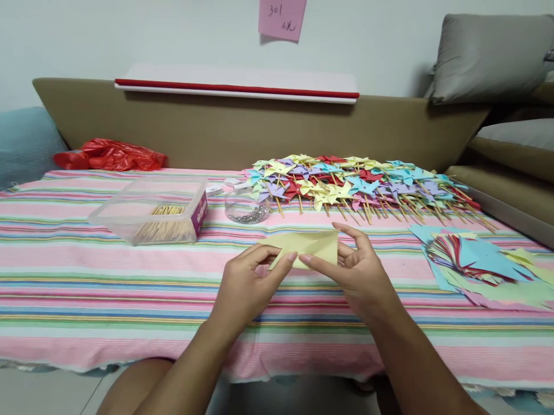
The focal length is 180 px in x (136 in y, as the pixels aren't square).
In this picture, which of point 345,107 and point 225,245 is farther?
point 345,107

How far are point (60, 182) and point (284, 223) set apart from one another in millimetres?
771

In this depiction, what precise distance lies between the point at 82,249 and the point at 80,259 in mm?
32

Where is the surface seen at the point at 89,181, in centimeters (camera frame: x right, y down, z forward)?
(-62.7, -11.3, 61.6)

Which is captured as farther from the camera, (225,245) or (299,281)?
(225,245)

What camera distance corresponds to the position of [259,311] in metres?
0.196

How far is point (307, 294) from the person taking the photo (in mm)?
307

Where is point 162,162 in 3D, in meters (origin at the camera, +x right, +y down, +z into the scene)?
(-0.459, -0.240, 0.738)

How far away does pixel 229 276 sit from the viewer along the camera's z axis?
7.97 inches

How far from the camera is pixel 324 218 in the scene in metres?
0.503

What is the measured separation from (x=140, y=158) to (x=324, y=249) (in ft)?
2.632

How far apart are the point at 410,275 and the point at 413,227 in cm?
19.8

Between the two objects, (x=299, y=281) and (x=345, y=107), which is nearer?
(x=299, y=281)

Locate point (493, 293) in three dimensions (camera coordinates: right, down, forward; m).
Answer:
(0.376, 0.199, 0.322)

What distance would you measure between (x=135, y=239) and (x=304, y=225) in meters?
0.388

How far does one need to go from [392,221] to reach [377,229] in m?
0.072

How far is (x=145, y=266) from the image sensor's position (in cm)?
34.1

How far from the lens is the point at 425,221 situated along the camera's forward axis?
516 mm

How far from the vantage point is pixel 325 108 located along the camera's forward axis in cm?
63.6

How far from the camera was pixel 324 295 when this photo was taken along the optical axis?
0.302m

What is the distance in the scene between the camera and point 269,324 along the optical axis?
278 mm
